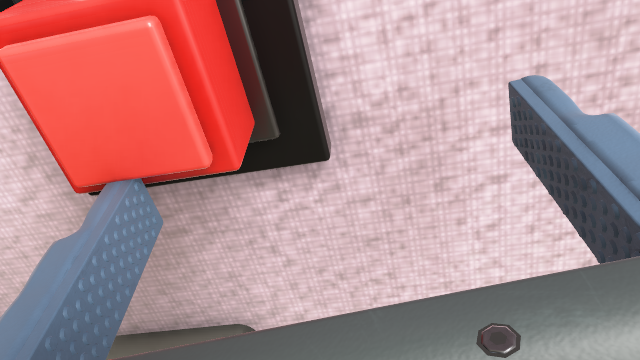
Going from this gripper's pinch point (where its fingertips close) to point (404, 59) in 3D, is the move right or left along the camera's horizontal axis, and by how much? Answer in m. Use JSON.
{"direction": "right", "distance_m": 0.028}

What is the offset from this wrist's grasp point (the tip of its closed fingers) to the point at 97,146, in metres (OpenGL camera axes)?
(-0.063, 0.002, 0.010)

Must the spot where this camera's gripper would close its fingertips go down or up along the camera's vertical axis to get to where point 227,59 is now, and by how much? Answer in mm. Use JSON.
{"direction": "up", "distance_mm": 30}

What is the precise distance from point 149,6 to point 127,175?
0.049 m

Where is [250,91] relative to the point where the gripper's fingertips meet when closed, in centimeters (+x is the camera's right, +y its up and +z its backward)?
(-2.4, 2.2, -1.6)

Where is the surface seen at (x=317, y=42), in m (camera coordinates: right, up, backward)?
(-0.001, 0.047, -0.172)

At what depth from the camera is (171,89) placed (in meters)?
0.131

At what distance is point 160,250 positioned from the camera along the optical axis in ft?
0.763

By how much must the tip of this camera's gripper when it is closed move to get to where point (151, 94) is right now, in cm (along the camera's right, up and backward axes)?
(-4.5, 1.5, 2.0)

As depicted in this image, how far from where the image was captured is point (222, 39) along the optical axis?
0.152 m

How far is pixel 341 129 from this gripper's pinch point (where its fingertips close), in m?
0.041

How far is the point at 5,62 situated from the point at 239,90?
0.064 metres

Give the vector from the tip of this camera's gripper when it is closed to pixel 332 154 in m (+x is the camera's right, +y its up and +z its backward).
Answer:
(0.004, 0.003, -0.045)

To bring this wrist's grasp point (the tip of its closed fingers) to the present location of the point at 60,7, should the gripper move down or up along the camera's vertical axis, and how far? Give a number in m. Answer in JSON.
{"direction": "up", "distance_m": 0.036}

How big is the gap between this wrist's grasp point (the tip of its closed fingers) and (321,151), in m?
0.033

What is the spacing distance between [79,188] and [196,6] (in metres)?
0.070

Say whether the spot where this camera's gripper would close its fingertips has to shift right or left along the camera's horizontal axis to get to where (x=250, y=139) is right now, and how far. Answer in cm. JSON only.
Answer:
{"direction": "left", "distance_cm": 2.5}

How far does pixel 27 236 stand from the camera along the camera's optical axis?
0.232 meters

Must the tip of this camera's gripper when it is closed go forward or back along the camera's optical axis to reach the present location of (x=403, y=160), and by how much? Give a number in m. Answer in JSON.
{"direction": "forward", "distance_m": 0.045}

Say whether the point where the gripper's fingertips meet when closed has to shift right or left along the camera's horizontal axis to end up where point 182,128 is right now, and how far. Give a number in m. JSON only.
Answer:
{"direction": "left", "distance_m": 0.038}
